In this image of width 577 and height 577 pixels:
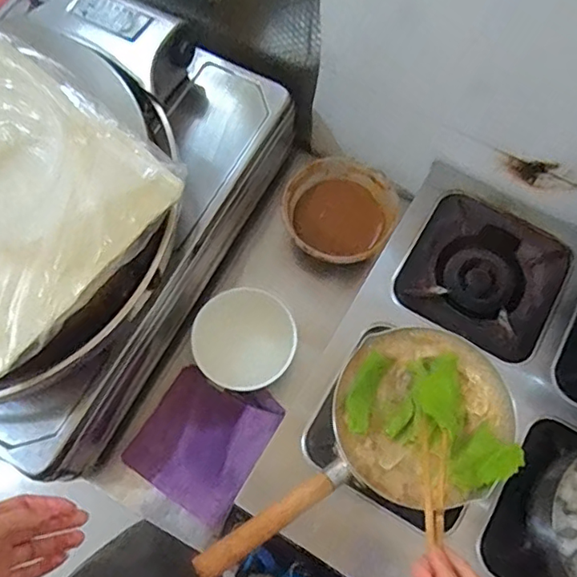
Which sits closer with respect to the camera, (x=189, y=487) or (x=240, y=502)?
(x=240, y=502)

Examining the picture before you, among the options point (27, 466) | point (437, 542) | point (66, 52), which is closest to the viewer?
point (437, 542)

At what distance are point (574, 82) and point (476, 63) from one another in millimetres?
112

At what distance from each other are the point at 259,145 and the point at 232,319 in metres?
0.232

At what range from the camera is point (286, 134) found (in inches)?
30.64

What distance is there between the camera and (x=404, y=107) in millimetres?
725

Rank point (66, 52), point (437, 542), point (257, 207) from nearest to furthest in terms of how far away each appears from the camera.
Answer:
point (437, 542) < point (66, 52) < point (257, 207)

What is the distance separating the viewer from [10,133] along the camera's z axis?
1.843 feet

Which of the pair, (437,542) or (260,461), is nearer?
(437,542)

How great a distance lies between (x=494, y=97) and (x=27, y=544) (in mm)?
692

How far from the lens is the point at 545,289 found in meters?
0.688

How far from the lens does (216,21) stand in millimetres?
722

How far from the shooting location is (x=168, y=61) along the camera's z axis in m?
0.726

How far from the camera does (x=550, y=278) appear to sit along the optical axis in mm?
691

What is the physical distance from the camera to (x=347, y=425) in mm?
552

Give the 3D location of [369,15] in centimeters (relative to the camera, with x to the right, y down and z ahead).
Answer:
(9.5, -32.2, 64.7)

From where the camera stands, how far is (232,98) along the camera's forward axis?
752 mm

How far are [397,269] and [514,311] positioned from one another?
0.508ft

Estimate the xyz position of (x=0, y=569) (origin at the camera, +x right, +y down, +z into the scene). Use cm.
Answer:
(-23.7, 23.1, 45.0)

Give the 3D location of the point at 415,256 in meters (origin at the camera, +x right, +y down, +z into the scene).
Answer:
(0.162, -0.040, 0.700)

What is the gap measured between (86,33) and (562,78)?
0.567 meters

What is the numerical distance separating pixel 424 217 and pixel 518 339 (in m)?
0.190

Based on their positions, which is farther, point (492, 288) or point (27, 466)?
point (492, 288)
